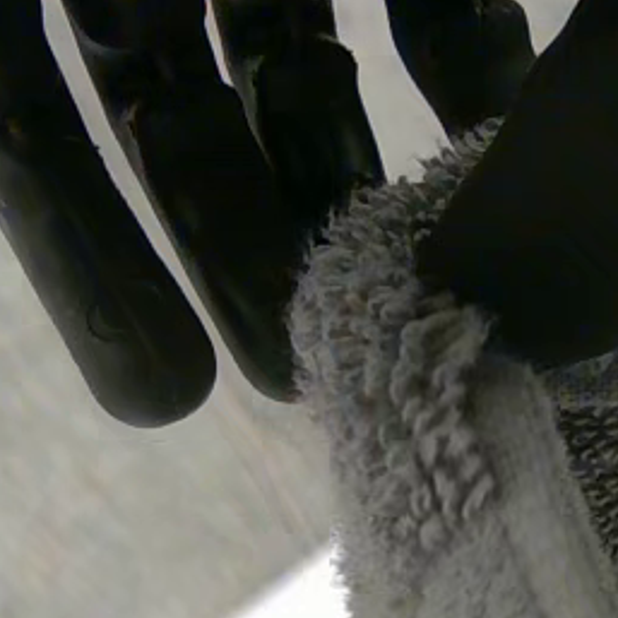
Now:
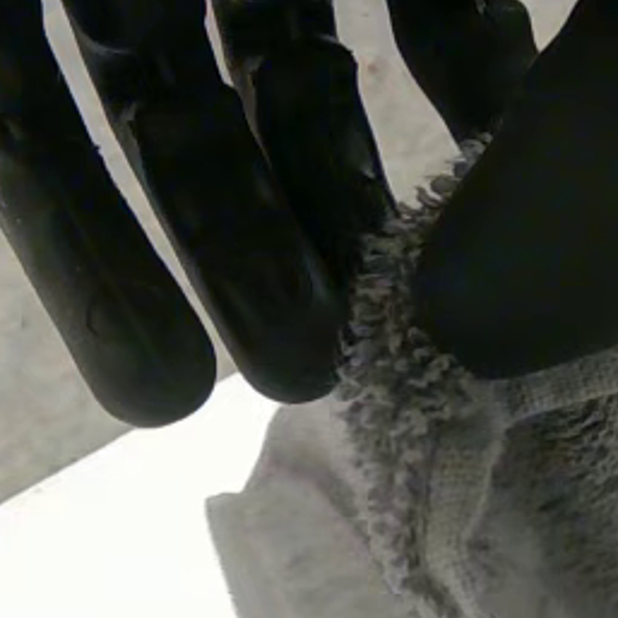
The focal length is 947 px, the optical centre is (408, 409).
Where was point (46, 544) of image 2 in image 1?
out of view
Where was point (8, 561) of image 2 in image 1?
out of view
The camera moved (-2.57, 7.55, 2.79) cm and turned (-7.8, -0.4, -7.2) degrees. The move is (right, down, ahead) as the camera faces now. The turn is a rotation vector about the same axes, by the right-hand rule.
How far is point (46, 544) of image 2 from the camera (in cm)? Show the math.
In image 1: out of view, so can't triangulate
Depth ≈ 52.0 cm
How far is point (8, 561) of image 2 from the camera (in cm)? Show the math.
In image 1: out of view, so can't triangulate
Depth ≈ 52.2 cm
